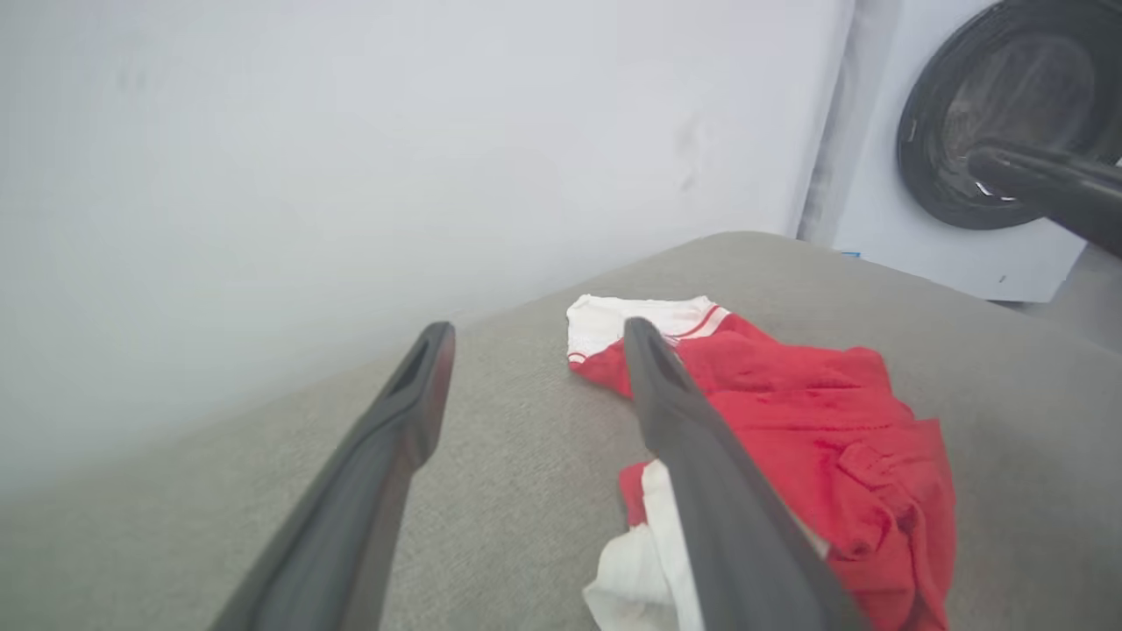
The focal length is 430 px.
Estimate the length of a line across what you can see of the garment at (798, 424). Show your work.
True size ≈ 28.0 cm
Edges: (653, 301), (953, 556)
Size in the image = sqrt((953 - 653)^2 + (556 - 301)^2) = 394 px
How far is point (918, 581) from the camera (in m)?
0.162
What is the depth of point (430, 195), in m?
0.527
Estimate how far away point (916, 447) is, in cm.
19.1
